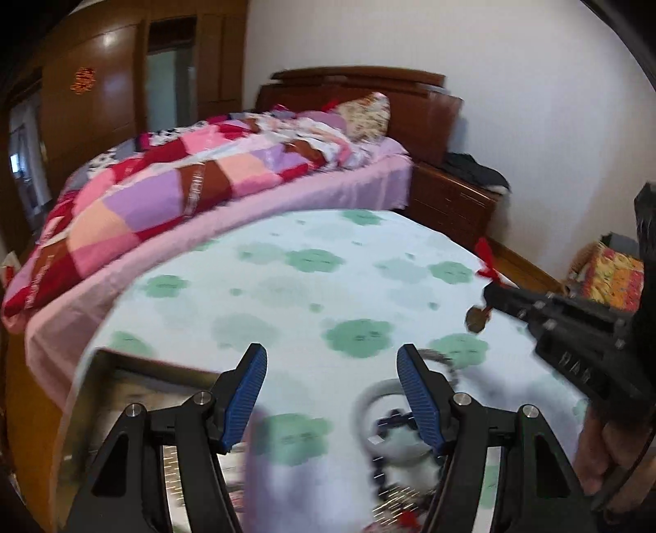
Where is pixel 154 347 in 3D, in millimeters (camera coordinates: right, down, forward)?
(-172, 64, 198)

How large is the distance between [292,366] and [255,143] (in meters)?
1.016

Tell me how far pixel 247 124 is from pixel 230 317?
1.250 meters

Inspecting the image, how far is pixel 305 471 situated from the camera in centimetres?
14.4

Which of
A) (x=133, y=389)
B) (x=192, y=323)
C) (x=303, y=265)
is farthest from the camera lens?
(x=303, y=265)

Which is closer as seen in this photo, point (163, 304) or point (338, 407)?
point (338, 407)

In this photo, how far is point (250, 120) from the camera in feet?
3.705

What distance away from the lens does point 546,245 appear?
1.184 m

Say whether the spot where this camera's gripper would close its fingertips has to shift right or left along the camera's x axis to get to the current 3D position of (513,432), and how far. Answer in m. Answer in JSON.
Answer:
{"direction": "right", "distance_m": 0.061}

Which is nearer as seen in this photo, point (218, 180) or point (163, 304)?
point (163, 304)

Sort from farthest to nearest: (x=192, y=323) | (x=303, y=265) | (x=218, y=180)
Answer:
(x=218, y=180)
(x=303, y=265)
(x=192, y=323)

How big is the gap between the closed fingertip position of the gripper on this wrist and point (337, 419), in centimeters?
8.7

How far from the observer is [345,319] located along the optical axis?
0.252 m

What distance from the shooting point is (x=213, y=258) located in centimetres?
30.1

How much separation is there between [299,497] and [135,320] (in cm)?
23.5

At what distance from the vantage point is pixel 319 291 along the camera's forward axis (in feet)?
0.906

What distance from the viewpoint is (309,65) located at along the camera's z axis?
5.562 ft

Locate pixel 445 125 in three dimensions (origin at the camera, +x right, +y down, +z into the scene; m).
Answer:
(0.668, -0.913, 1.144)

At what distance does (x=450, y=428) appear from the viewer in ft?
0.210

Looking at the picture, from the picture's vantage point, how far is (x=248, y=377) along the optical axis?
0.298 ft

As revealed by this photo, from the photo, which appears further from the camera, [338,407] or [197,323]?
[197,323]

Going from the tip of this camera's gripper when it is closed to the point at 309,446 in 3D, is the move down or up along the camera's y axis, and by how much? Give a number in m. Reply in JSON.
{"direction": "down", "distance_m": 0.087}

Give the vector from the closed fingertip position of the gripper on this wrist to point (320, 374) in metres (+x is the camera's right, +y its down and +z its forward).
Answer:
(-0.009, 0.044, 0.076)

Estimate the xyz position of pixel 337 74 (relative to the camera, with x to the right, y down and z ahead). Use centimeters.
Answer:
(5.4, -161.5, 146.4)

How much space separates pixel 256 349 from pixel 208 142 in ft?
3.572

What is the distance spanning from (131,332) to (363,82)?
6.336ft

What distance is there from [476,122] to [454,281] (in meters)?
1.501
